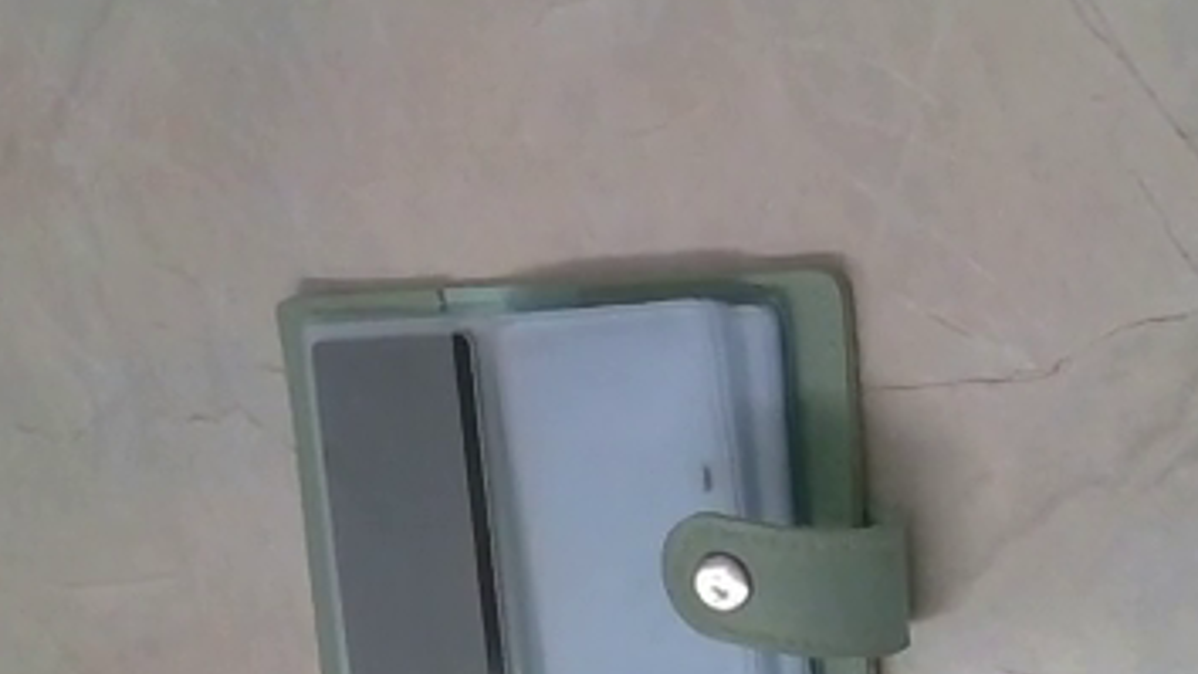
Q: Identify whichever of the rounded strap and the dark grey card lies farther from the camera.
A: dark grey card
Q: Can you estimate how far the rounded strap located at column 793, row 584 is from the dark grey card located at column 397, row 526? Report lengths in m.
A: 0.123
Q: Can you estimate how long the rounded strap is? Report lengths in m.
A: 0.040
